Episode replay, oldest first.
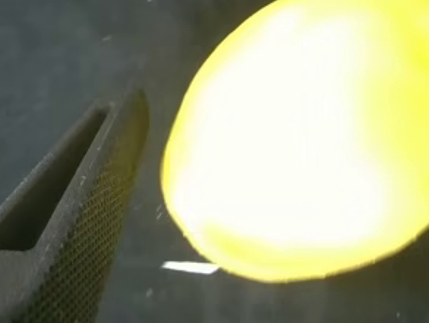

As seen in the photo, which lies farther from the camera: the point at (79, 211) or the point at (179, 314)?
the point at (179, 314)

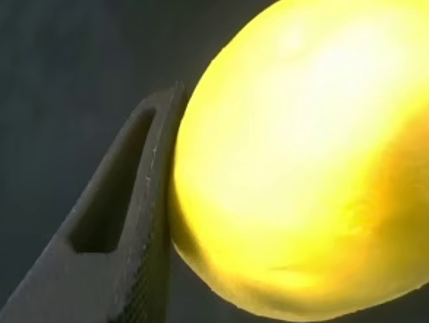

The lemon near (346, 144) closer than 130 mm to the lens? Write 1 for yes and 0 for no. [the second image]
1

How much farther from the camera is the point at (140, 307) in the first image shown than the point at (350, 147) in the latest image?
134 mm

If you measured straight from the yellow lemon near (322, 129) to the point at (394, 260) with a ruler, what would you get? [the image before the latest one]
~101 mm

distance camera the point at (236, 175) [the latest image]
~80 mm

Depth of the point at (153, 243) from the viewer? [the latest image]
~87 mm

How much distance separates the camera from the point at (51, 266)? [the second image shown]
~80 mm

